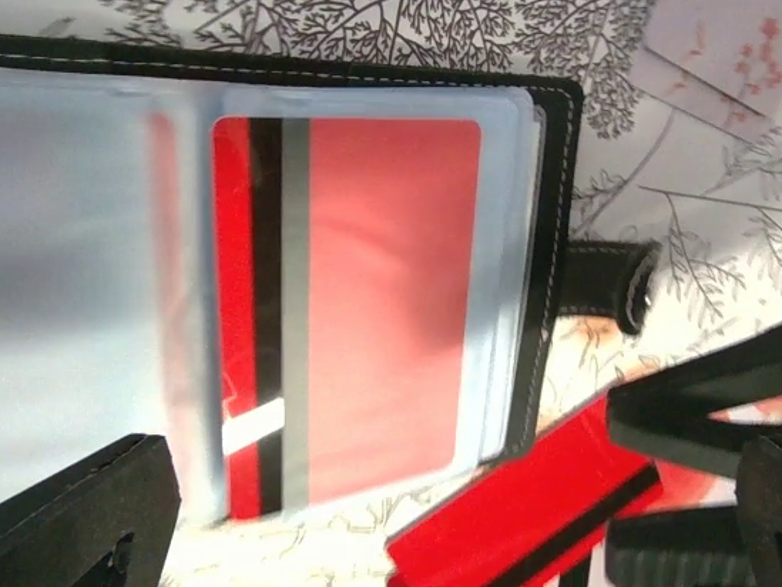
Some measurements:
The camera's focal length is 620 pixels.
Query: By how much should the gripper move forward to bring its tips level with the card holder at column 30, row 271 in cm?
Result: 2.0cm
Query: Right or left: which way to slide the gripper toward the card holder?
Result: left
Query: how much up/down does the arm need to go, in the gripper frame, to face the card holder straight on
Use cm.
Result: up: 2.3cm
